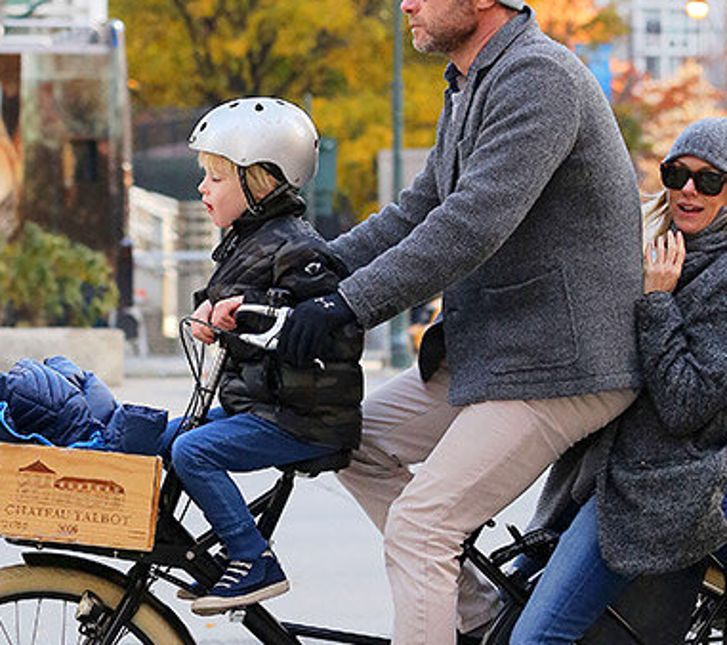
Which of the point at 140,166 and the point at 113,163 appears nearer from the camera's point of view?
the point at 113,163

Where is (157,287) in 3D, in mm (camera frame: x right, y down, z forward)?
(-3349, -572, 36091)

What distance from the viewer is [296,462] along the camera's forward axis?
4690 mm

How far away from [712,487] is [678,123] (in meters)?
62.2

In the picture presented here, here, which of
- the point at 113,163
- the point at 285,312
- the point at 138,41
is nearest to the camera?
the point at 285,312

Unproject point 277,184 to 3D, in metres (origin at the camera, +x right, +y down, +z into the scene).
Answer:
(-0.18, -0.29, 4.66)

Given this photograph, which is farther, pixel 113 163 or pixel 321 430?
pixel 113 163

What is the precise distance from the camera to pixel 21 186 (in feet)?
109

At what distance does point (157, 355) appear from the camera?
35.0 metres

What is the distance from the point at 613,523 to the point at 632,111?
54.6 m

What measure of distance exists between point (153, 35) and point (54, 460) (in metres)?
38.7

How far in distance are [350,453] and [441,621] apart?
1.42 feet

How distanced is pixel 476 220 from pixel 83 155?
29.2 meters

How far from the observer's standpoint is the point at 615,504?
15.3ft

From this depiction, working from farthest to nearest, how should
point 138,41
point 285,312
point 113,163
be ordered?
point 138,41, point 113,163, point 285,312

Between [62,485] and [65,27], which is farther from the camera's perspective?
[65,27]

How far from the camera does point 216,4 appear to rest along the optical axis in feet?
136

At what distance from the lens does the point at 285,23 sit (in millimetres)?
41059

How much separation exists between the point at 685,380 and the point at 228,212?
1.02m

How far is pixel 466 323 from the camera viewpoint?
4646mm

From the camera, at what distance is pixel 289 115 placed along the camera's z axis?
4.70 meters

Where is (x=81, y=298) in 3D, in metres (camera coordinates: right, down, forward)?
(-3.09, -0.26, 24.32)

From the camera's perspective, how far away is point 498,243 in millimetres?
4415
